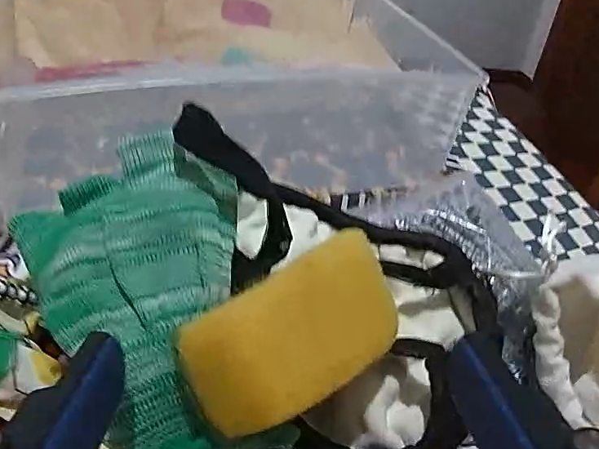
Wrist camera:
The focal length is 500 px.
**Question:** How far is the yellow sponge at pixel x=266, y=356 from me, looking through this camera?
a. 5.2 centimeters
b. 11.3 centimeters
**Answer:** b

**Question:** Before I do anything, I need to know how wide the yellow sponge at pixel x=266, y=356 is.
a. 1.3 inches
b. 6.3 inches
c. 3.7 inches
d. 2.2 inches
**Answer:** a

